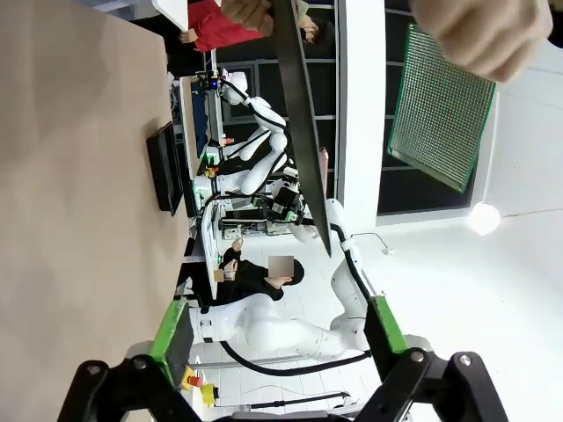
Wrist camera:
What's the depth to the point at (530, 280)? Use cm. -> I'd estimate 381.0 centimeters.
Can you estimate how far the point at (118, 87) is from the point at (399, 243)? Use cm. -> Roughly 512.3 centimeters in a straight line.
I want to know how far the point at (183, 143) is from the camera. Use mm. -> Looks like 1676 millimeters.
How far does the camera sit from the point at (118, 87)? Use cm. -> 43.8 centimeters from the camera.
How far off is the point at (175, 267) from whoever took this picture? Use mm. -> I'd say 754 millimeters.
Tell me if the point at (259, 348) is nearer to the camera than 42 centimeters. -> nope
